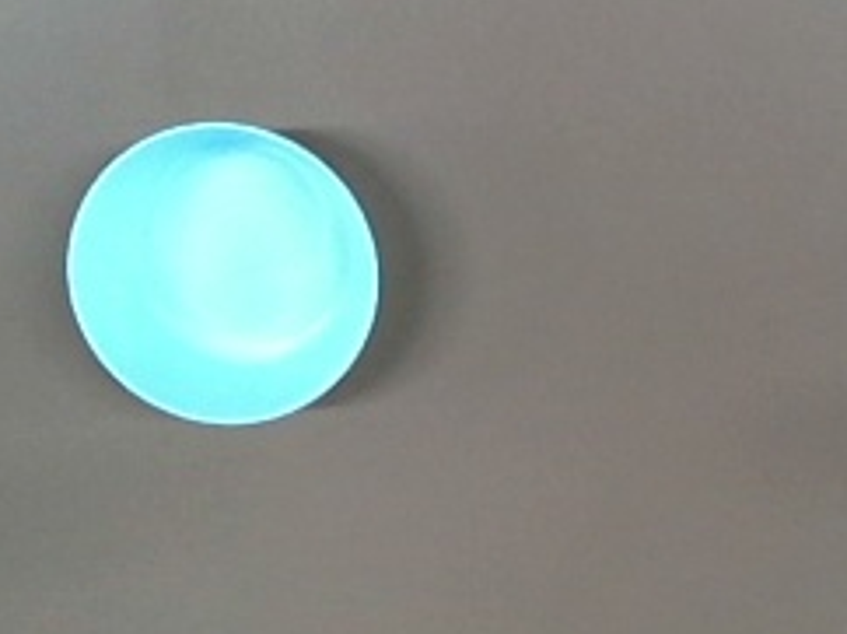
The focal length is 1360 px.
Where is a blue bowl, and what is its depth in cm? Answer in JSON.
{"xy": [225, 274], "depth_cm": 56.2}
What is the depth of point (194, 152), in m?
0.540
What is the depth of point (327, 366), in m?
0.544
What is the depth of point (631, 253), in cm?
55.9
